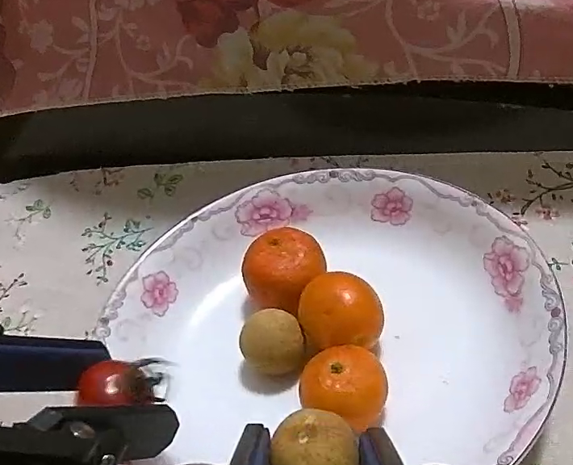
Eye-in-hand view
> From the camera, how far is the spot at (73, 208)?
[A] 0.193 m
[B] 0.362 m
B
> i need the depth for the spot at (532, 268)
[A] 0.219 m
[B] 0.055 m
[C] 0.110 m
A
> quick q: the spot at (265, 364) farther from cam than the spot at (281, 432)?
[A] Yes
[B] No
A
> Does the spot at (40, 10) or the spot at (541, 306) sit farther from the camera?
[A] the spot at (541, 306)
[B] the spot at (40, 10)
B
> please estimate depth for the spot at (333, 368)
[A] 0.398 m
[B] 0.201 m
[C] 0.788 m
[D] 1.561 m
B
